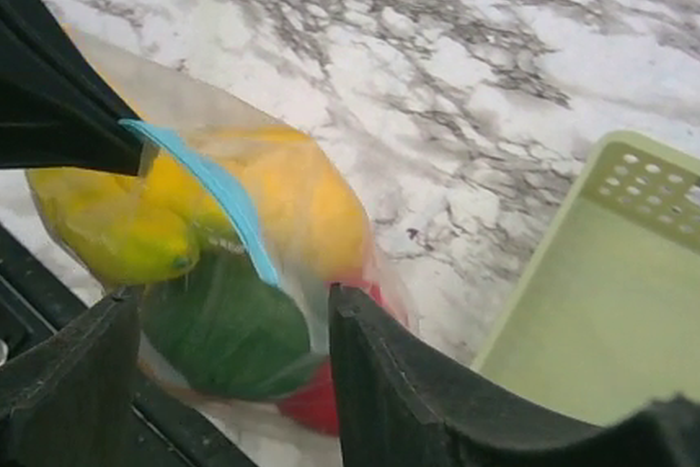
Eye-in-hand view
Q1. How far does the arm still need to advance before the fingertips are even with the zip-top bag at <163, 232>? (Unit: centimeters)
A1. 6.0 cm

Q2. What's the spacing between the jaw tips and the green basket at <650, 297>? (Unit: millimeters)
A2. 418 mm

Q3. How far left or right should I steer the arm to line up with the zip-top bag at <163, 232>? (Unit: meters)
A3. 0.028 m to the left

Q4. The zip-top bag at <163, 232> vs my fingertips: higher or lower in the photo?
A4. higher

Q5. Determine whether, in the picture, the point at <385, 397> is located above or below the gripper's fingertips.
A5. below

